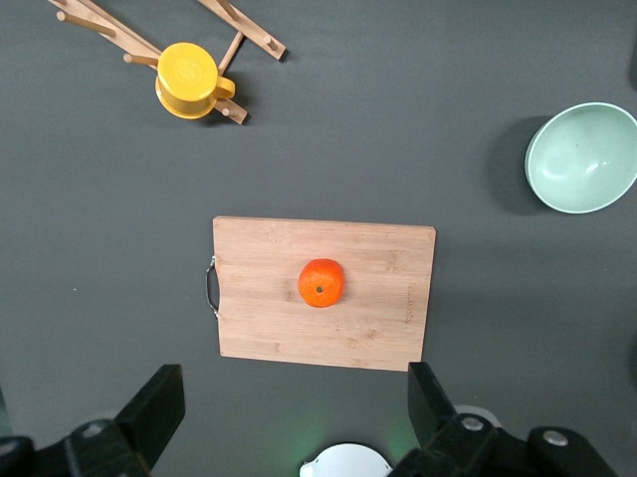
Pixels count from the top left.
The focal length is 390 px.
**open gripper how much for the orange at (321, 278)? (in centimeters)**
Something like 6.6 cm.

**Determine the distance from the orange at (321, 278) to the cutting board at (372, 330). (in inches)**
Around 5.5 in.

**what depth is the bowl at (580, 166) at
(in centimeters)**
It's 51.5 cm away.

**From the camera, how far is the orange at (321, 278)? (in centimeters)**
It's about 53.2 cm away.

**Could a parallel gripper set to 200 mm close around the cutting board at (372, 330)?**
No.

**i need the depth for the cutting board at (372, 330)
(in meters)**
Looks like 0.606 m.

